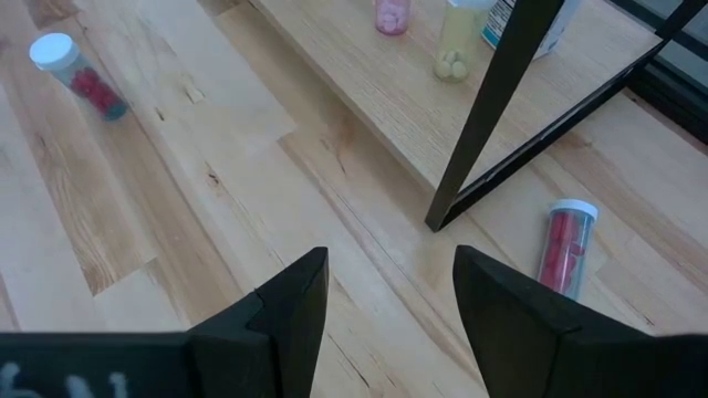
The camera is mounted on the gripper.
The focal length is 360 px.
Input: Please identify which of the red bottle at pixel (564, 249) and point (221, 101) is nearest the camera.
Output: The red bottle at pixel (564, 249)
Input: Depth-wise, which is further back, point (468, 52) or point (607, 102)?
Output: Point (607, 102)
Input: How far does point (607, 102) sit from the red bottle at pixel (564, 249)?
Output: 140 mm
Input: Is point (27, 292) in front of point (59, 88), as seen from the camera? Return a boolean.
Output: True
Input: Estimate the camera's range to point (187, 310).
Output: 221 mm
